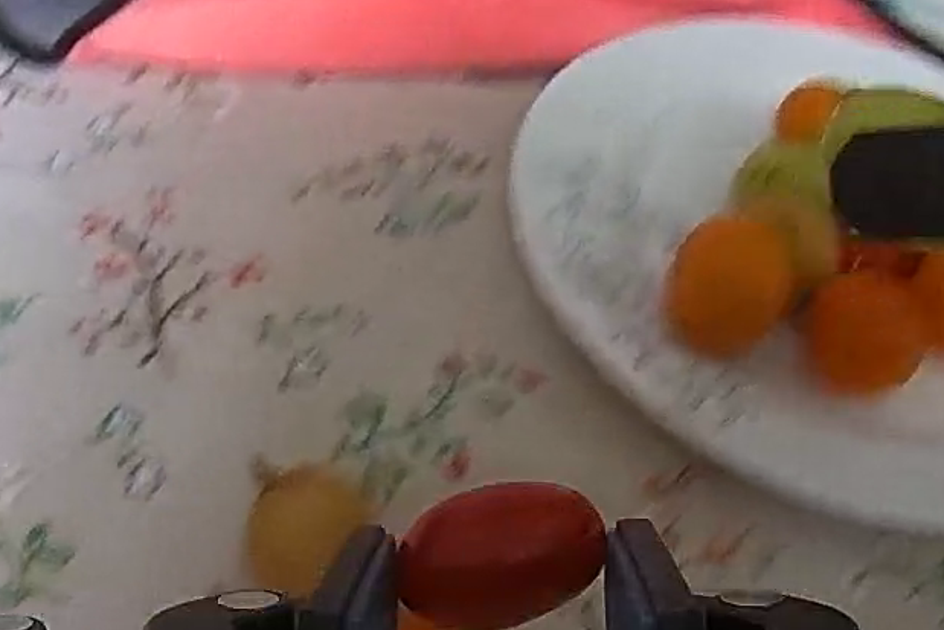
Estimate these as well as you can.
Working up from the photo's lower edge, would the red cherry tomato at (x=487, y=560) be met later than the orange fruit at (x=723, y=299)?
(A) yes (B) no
(B) no
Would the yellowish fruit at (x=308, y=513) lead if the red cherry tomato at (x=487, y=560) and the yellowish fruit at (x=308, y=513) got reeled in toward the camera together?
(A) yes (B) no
(B) no
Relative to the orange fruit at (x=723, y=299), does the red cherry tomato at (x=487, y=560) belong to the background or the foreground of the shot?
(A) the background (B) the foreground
(B) the foreground
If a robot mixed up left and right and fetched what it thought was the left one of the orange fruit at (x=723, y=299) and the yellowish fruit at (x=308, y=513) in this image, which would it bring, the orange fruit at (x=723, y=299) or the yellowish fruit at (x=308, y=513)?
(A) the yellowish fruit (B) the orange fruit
(B) the orange fruit
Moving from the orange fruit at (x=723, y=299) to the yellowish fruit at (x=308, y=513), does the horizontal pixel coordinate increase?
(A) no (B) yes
(A) no
